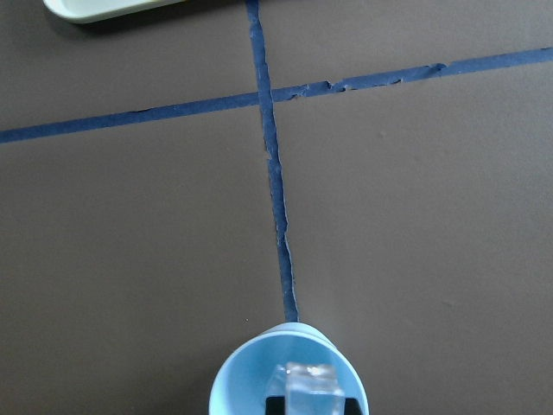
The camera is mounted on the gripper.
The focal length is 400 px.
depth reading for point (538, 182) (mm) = 276
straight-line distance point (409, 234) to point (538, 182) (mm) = 95
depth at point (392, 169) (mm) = 285
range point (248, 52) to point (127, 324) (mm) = 220
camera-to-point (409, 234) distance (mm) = 280
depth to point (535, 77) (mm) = 283
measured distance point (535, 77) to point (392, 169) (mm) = 121
